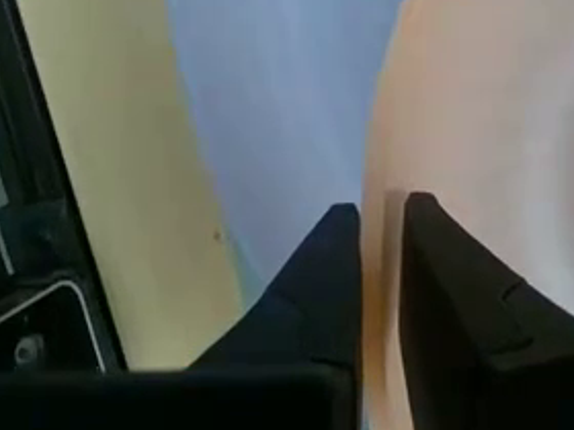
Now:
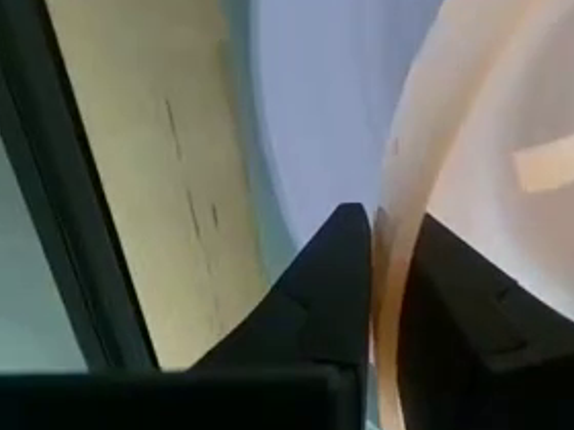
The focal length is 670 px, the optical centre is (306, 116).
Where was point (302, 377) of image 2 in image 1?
on the gripper
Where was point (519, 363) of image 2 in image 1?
on the gripper
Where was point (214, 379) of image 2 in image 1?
on the gripper
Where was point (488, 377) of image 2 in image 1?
on the gripper
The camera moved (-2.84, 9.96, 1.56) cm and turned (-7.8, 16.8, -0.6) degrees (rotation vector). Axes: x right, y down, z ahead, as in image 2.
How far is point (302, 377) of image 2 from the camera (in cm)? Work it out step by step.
Match in image 1: it moves with the camera, so can't triangulate
Estimated depth ~ 3.5 cm
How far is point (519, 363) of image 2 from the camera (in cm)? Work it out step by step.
Match in image 1: it moves with the camera, so can't triangulate
Estimated depth ~ 5.7 cm
